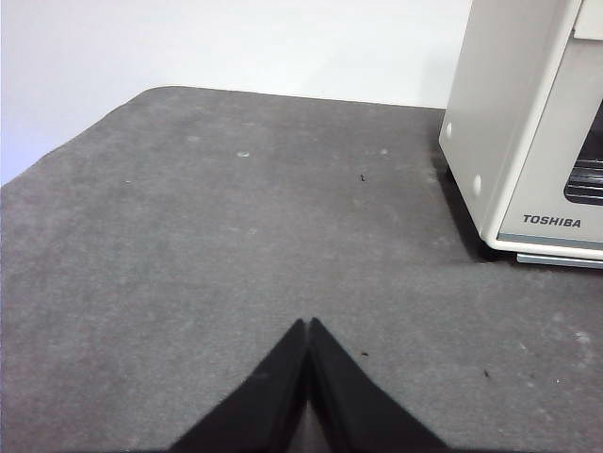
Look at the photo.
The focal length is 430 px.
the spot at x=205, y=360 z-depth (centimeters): 25.6
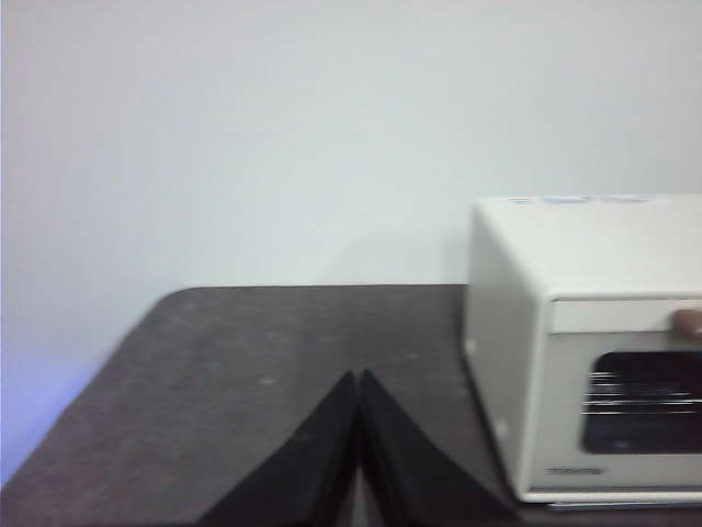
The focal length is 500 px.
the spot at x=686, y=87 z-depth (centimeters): 67.8
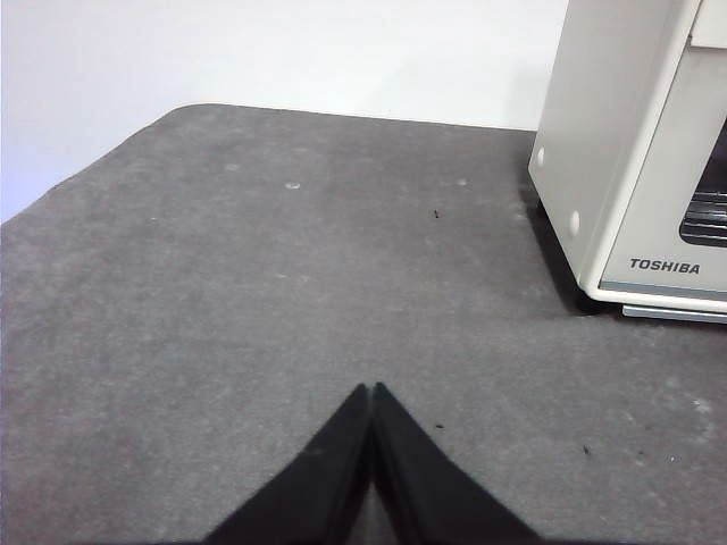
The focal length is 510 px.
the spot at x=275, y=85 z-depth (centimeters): 69.3
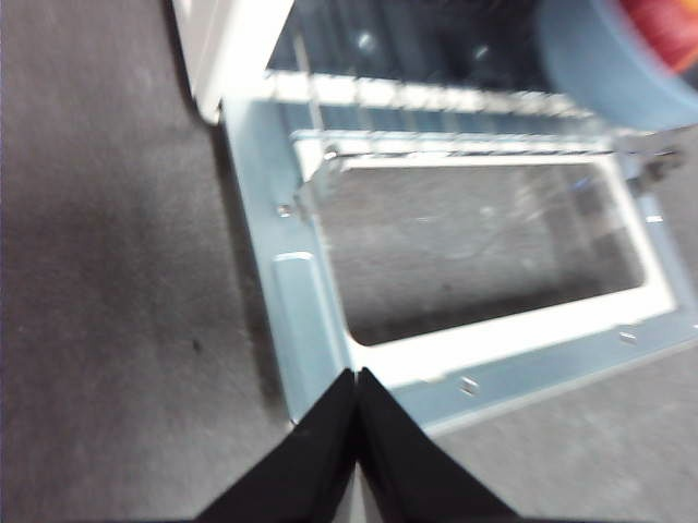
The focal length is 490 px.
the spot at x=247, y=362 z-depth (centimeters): 23.1
